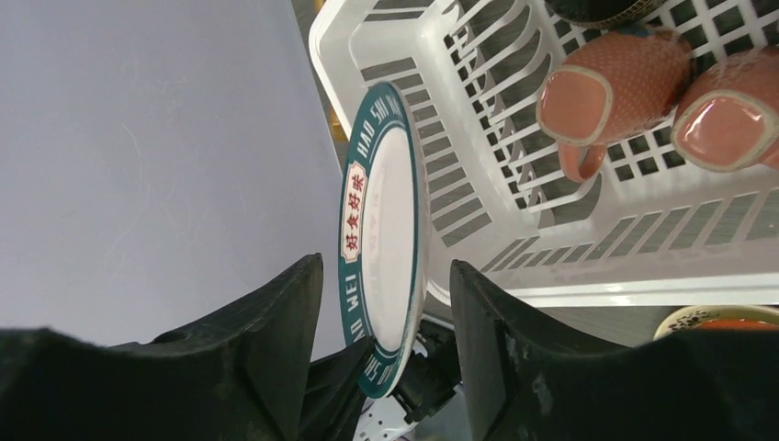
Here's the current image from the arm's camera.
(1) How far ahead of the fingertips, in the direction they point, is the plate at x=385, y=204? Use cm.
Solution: 9.4 cm
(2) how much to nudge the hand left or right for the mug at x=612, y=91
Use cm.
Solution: 13.6 cm right
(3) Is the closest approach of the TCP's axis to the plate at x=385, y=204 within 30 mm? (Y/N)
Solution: N
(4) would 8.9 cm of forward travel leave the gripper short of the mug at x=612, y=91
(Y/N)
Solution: Y
